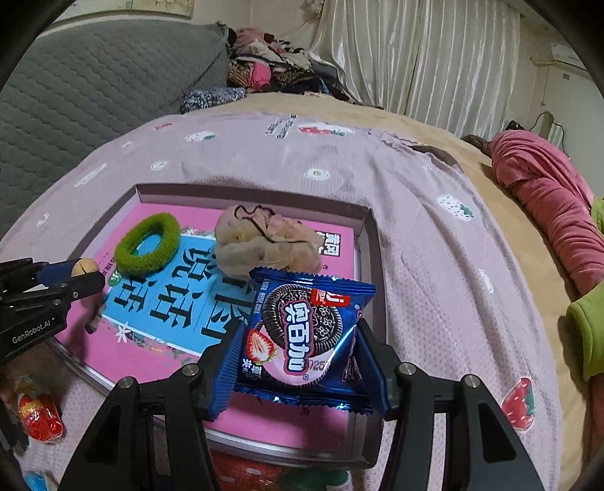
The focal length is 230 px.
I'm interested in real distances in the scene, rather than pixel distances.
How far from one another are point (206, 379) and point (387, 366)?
0.220 feet

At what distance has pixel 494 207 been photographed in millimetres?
362

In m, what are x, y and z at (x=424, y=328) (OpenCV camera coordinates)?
(0.101, 0.052, 0.164)

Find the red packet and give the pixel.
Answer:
(38, 409)

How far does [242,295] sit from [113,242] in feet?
0.60

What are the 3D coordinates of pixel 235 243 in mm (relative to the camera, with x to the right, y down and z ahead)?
(-45, -15, 160)

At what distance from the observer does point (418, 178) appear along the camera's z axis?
34.8 centimetres

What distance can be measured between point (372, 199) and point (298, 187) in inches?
3.70

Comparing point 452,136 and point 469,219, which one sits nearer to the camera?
point 469,219

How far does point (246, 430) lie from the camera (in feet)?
0.37

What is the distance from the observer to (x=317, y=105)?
2.861 feet

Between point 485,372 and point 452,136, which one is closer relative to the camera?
point 485,372

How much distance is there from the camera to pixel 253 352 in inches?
3.75

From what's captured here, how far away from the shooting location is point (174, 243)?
0.639 ft

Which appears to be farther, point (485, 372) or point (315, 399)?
point (485, 372)

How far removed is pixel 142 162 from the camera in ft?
1.10

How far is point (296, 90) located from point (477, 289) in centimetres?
165.2

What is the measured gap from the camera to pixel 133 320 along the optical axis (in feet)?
0.50
